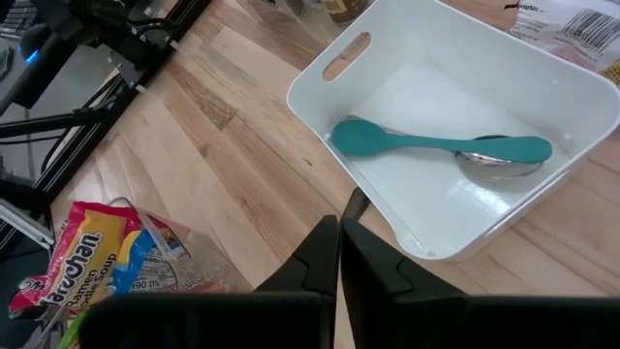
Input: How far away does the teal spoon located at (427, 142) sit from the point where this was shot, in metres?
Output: About 0.264m
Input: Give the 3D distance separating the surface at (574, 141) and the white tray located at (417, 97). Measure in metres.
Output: About 0.132m
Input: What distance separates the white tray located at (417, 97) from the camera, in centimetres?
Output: About 30.6cm
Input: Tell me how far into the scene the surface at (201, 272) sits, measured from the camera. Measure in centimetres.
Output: About 35.7cm
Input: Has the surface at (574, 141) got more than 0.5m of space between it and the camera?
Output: No
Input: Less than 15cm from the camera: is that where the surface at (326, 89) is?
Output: No
